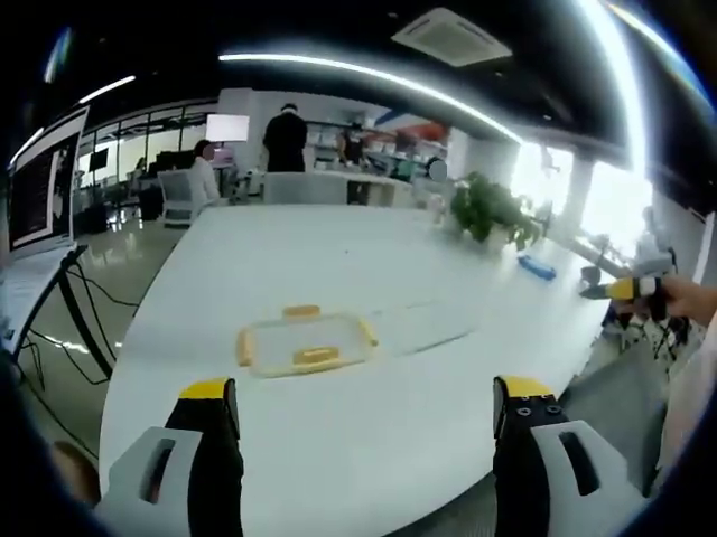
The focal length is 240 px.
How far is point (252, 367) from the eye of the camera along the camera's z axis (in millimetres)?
272

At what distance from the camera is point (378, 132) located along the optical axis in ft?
14.906

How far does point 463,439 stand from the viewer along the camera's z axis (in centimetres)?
21.3

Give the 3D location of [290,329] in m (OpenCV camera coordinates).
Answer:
(-0.118, 0.094, 0.353)

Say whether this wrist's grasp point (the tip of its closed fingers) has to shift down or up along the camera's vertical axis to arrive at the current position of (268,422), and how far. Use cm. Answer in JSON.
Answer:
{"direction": "down", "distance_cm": 11.9}

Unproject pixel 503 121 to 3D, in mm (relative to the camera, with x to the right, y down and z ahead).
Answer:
(2989, -3227, 3778)

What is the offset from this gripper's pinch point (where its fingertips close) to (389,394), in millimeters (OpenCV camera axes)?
(32, 108, 148)

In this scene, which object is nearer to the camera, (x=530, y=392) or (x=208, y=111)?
(x=530, y=392)

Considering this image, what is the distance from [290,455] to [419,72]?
4.618m

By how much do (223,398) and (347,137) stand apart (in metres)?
4.355

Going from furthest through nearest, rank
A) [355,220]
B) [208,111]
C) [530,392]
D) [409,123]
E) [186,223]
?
[409,123] > [208,111] > [186,223] > [355,220] > [530,392]

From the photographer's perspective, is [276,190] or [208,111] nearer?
[276,190]

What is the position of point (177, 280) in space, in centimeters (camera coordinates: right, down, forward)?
(-41.4, 2.3, 40.3)

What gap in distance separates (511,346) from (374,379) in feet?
0.908

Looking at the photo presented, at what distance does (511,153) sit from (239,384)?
20.286ft

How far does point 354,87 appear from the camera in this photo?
12.316 feet

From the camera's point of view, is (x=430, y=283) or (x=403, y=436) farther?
(x=430, y=283)

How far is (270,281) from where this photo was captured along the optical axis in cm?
46.6

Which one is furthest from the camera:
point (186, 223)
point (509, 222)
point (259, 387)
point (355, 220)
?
point (186, 223)

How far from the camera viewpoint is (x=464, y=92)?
10.713 feet

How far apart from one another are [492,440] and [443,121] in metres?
6.039

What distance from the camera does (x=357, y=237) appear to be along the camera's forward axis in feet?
2.560

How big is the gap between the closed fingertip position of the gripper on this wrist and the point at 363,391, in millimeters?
181

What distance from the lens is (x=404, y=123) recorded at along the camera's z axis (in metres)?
4.728

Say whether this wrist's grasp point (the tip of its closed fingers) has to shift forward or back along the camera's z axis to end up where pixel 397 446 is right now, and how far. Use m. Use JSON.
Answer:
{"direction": "forward", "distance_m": 0.081}

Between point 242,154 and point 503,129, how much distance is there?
547.1cm

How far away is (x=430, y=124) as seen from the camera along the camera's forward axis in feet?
15.938
